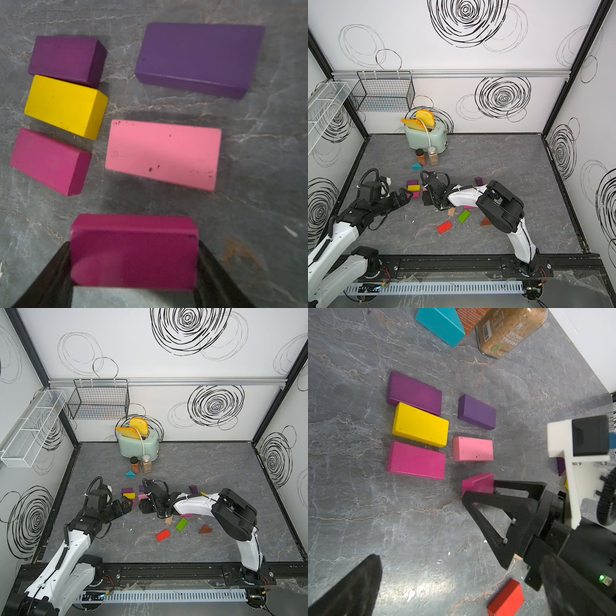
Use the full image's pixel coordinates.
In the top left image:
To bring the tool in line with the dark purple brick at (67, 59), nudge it left.
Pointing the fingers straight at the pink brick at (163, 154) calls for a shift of 0.016 m to the right and 0.043 m up.
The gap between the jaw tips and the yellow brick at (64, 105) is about 0.095 m.
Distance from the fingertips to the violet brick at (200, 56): 0.101 m.
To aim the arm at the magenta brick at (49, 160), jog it 0.058 m to the left and 0.026 m up.
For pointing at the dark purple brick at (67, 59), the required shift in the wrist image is up.
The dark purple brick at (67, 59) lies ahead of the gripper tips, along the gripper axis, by 0.076 m.
